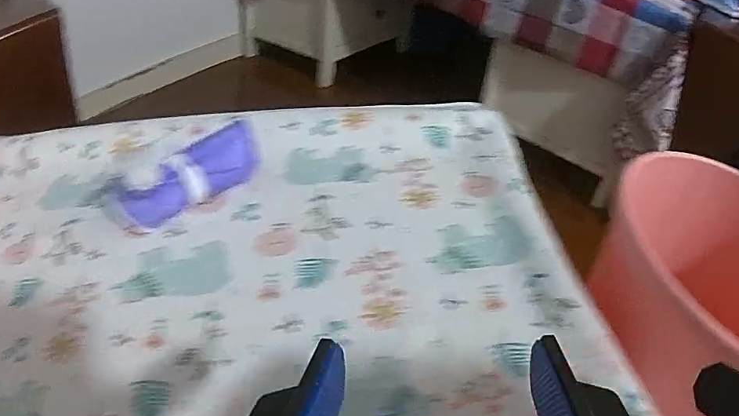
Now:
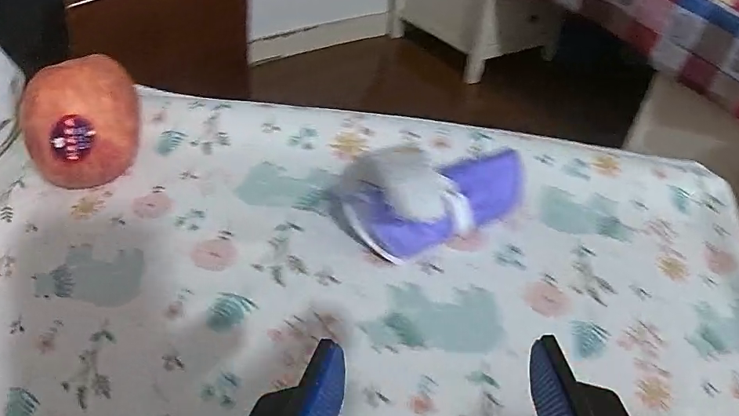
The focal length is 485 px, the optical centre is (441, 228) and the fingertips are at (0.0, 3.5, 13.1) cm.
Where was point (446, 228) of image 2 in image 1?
[183, 197]
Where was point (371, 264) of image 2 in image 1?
[129, 238]
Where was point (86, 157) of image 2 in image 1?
out of view
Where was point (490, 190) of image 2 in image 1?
[222, 158]
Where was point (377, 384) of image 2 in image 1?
[119, 331]
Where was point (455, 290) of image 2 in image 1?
[193, 247]
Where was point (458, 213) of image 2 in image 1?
[193, 182]
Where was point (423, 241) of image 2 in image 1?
[165, 211]
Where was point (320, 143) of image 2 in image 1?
[103, 151]
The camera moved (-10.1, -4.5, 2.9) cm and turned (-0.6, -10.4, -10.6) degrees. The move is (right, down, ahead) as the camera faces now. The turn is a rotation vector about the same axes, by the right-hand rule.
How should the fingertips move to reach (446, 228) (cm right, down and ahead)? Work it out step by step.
In image 1: (183, 197)
Lens distortion: too large to triangulate
Estimated depth ≈ 24.9 cm
Right of the camera = (x − centre x) × depth / focal length = (446 − 441) × 24.9 / 485 = 0.3 cm
Down from the camera = (y − centre y) × depth / focal length = (228 − 228) × 24.9 / 485 = 0.0 cm
From the fingertips = (right, down, depth) − fingertips = (0.3, 0.0, 24.9) − (0.0, 3.5, 13.1) = (0.3, -3.5, 11.8) cm
Between the fingers? no
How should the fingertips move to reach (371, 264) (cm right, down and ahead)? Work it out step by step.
In image 1: (129, 238)
Lens distortion: too large to triangulate
Estimated depth ≈ 24.3 cm
Right of the camera = (x − centre x) × depth / focal length = (371 − 441) × 24.3 / 485 = -3.5 cm
Down from the camera = (y − centre y) × depth / focal length = (264 − 228) × 24.3 / 485 = 1.8 cm
From the fingertips = (right, down, depth) − fingertips = (-3.5, 1.8, 24.3) − (0.0, 3.5, 13.1) = (-3.5, -1.7, 11.2) cm
Between the fingers? no
